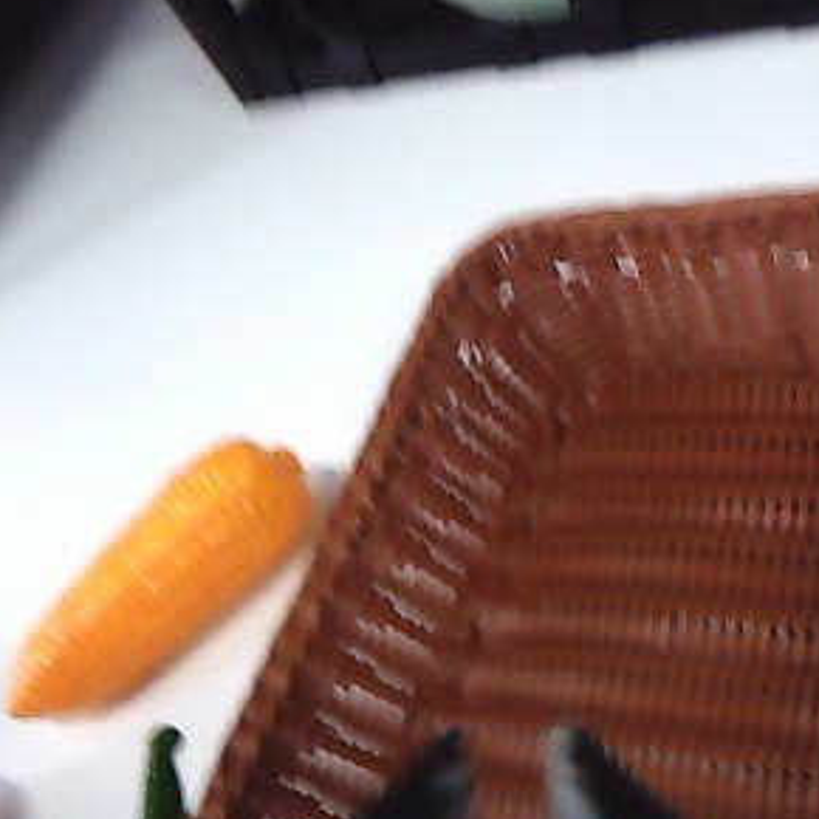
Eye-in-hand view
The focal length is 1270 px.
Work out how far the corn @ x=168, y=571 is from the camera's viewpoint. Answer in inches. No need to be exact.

About 17 inches

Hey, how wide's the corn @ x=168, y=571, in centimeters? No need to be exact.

About 5 centimeters

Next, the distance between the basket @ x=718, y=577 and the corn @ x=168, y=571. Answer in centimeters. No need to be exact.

About 19 centimeters

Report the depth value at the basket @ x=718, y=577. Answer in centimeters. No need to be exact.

About 39 centimeters

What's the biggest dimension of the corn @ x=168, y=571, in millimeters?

About 134 millimeters

